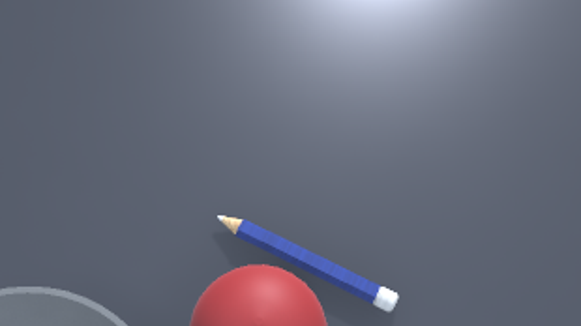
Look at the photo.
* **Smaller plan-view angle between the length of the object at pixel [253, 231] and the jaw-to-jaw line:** 26°
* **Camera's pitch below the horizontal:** 67°
